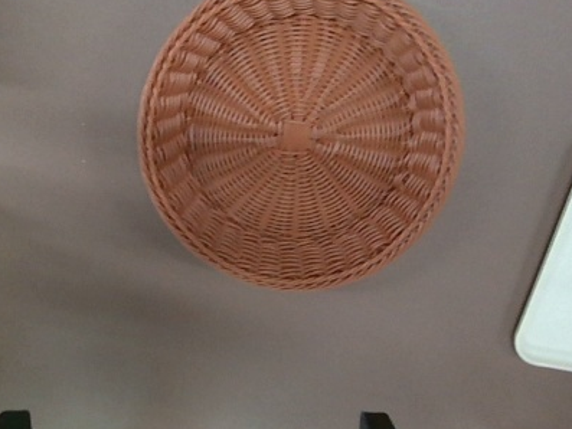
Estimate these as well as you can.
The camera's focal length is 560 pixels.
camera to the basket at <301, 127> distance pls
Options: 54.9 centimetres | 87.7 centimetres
54.9 centimetres
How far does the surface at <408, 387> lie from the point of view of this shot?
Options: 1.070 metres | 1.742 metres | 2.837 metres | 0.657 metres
0.657 metres
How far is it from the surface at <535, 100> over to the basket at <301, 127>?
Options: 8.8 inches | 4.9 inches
8.8 inches
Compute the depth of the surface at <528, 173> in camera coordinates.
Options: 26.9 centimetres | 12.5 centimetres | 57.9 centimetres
57.9 centimetres
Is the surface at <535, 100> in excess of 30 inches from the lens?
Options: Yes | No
No
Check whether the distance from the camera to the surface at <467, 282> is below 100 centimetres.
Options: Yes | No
Yes
